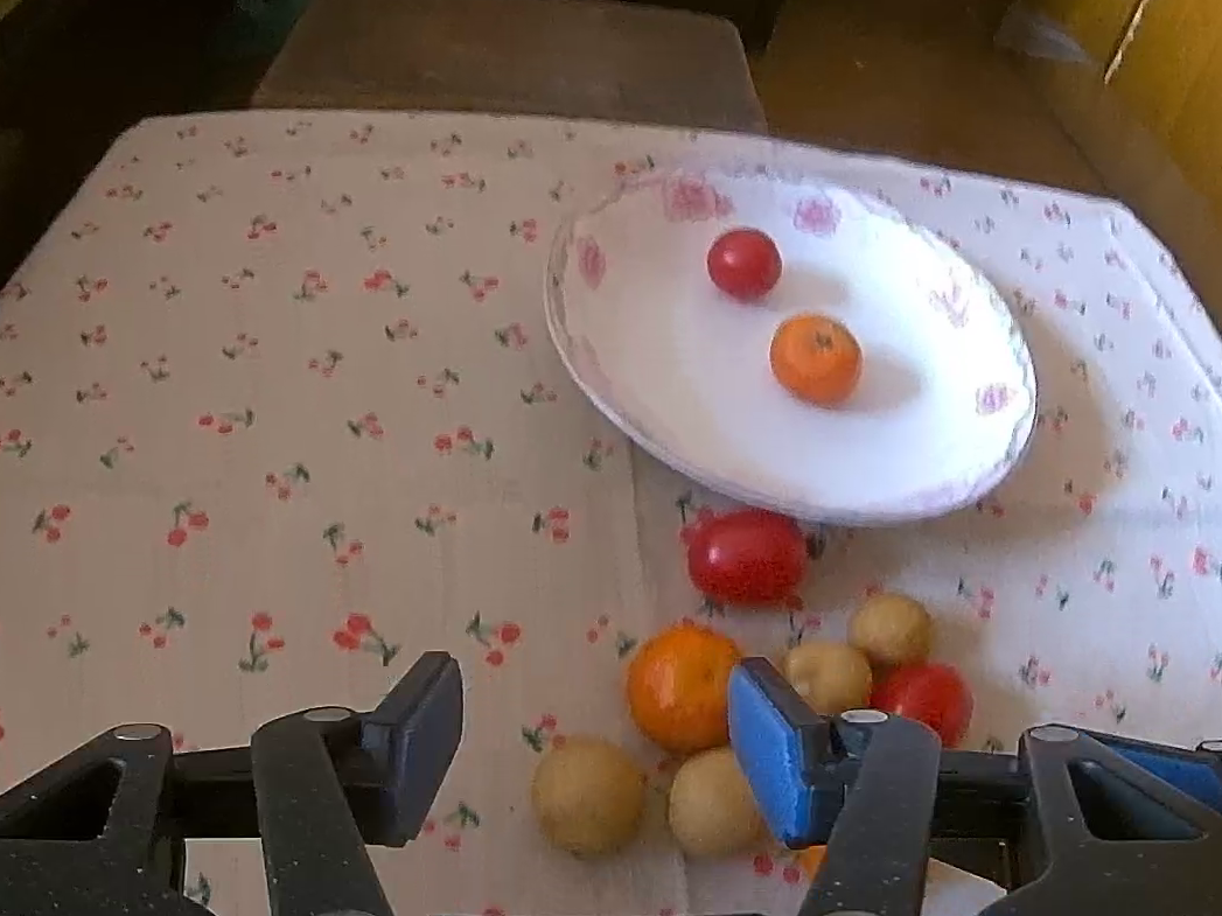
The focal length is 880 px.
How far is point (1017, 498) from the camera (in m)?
0.303
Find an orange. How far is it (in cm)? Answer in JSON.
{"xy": [815, 358], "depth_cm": 29.7}
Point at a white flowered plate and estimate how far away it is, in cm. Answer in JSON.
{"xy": [838, 481], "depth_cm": 28.9}
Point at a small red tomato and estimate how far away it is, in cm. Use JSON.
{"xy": [745, 261], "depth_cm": 32.4}
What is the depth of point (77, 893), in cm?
5.9
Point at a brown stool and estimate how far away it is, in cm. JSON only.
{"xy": [511, 49], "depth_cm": 45.6}
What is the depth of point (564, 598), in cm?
25.6
